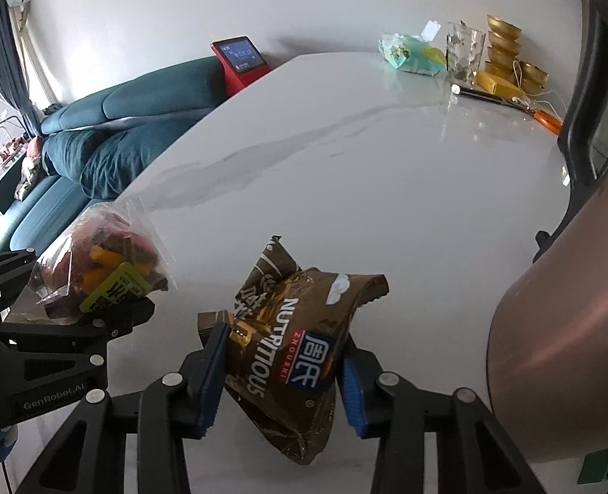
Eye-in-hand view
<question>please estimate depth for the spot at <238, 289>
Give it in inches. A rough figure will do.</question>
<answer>7 inches</answer>
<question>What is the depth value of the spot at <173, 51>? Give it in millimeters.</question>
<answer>836 millimeters</answer>
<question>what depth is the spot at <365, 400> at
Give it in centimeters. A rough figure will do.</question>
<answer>7 centimeters</answer>
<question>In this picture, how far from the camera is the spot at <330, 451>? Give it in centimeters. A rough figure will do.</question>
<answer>11 centimeters</answer>
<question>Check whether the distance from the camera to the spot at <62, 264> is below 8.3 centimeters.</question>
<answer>No</answer>
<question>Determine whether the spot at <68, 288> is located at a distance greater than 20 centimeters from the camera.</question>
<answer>No</answer>
